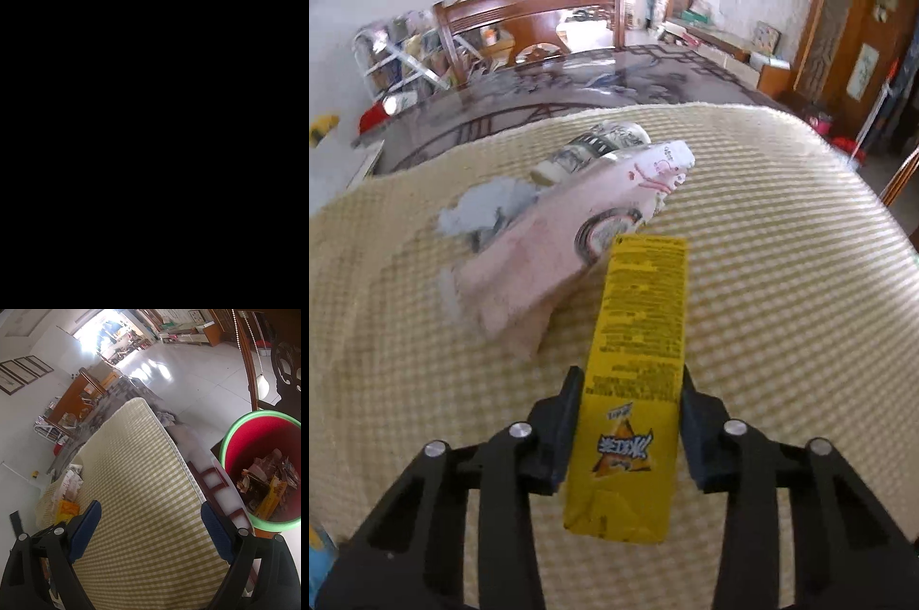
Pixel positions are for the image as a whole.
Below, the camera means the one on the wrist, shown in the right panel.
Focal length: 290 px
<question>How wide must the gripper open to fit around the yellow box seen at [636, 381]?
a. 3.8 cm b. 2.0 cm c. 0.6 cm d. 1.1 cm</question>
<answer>a.</answer>
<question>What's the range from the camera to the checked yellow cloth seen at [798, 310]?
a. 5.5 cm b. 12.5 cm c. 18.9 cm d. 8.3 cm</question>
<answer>c.</answer>
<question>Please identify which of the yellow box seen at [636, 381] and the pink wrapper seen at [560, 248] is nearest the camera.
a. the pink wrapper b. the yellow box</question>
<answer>b.</answer>
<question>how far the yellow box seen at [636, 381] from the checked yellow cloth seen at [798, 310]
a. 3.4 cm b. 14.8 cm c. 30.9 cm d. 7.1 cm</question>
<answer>b.</answer>
